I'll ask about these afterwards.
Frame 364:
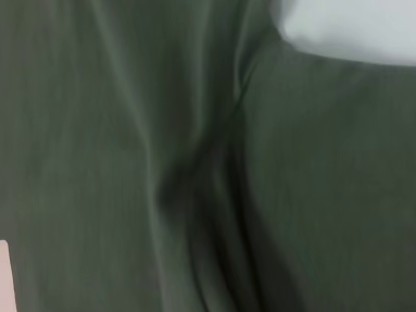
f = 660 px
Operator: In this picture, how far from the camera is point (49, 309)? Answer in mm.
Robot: 297 mm
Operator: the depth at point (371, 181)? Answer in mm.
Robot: 223 mm
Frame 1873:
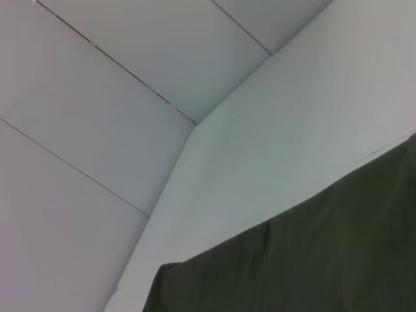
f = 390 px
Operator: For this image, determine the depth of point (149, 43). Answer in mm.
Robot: 1182 mm
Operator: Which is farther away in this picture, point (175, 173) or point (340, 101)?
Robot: point (175, 173)
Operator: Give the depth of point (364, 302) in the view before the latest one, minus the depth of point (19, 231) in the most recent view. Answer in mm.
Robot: -702 mm
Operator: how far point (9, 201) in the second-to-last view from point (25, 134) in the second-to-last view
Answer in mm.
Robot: 33 mm
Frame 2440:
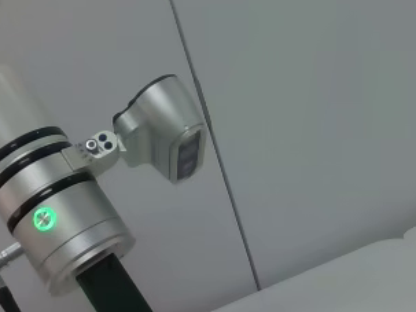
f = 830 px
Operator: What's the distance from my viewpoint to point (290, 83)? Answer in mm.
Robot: 918 mm
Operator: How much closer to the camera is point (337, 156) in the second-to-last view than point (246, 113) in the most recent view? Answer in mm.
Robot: 426 mm
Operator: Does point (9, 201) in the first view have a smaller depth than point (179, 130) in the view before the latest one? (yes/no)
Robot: yes
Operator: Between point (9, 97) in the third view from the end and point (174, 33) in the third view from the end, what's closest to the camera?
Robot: point (174, 33) in the third view from the end
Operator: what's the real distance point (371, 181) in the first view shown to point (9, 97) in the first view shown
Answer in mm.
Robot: 194 mm
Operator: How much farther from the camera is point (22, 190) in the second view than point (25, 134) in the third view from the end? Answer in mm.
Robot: 638 mm
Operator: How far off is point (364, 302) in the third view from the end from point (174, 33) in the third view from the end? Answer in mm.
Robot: 129 mm
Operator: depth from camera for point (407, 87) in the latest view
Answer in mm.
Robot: 962 mm
